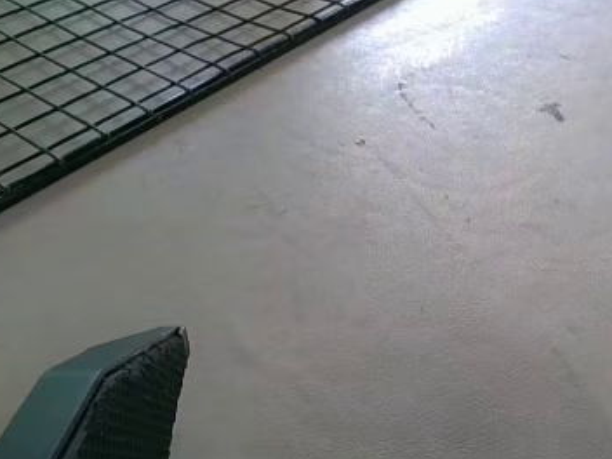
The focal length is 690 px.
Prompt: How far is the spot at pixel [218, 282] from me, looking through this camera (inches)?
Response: Around 5.8 in.

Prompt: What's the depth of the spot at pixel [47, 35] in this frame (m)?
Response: Around 0.210 m.

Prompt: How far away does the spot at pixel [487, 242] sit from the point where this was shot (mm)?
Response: Close to 159 mm.

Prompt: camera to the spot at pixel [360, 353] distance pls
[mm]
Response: 136 mm or so.

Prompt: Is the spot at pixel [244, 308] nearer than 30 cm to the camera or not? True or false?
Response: true

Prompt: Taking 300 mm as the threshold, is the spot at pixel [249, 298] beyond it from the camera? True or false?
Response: false

